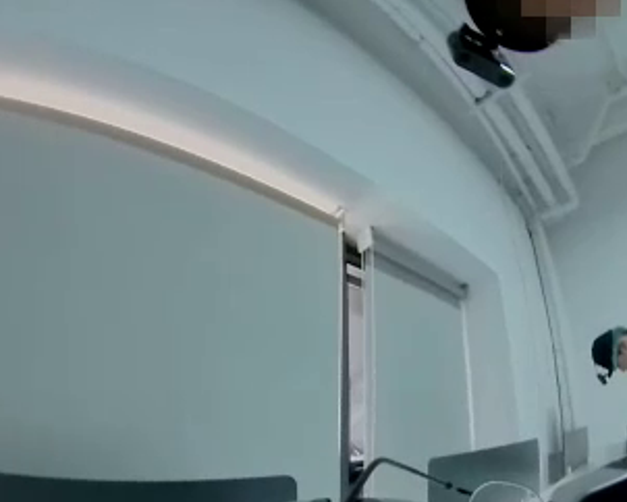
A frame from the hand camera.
### Depth of the spot at pixel <339, 388> from the viewer?
0.72 m or so.

### the camera and the spot at pixel <277, 92> less than 0.5 m apart?
Nope.

### Which one is more in the foreground, the spot at pixel <571, 295> or the spot at pixel <63, 434>?
The spot at pixel <63, 434> is closest.

### Is the spot at pixel <557, 391> nearer to the camera than the spot at pixel <592, 135>, or the other way round?
Looks like the spot at pixel <557, 391>.

### How far does the spot at pixel <580, 177> lie from the point of view of this shot?
Approximately 2.12 m.

### what is distance between the spot at pixel <571, 295> and the spot at pixel <63, 434>
Somewhere around 2.76 m.

### Using depth, how far is the spot at pixel <339, 388> from the spot at pixel <557, 391>?
approx 1.78 m

### How long would a straight line from the spot at pixel <277, 92> to the spot at pixel <580, 177> be?
2.56 m or so.

